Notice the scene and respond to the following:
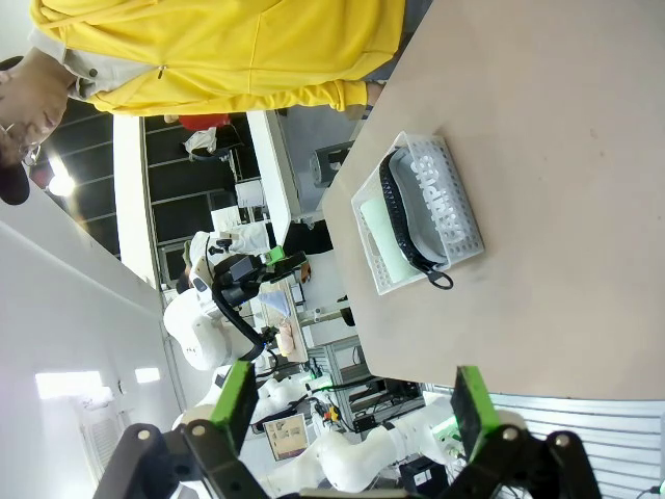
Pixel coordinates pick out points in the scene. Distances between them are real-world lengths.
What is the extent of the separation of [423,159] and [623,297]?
12.24 inches

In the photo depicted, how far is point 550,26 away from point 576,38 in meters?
0.039

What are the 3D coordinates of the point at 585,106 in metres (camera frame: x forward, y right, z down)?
(0.301, 0.264, -0.158)

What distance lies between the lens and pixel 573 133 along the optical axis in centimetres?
32.7

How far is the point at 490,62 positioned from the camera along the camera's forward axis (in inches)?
16.21

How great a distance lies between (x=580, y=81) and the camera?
0.969 ft

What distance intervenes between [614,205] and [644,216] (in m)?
0.039

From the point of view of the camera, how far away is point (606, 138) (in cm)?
28.9

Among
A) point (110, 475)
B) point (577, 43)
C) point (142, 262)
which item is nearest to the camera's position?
point (110, 475)

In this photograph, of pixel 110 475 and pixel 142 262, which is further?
pixel 142 262

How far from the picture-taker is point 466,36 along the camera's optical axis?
1.413ft

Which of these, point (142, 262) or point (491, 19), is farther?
point (142, 262)

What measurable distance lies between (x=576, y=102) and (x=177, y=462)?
43.5cm

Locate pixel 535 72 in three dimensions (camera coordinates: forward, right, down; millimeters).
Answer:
(350, 238, -216)

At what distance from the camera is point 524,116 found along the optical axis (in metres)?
0.382

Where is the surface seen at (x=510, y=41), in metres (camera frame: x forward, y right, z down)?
(0.364, 0.221, -0.264)

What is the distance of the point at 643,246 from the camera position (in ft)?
0.887

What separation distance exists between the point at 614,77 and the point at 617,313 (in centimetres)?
24.0

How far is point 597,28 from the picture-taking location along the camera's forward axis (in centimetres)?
24.4

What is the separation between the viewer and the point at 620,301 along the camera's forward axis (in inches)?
12.14

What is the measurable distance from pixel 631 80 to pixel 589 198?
13.5cm

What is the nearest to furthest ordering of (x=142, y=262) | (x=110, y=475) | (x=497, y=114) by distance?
(x=110, y=475), (x=497, y=114), (x=142, y=262)

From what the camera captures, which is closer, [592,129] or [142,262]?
[592,129]
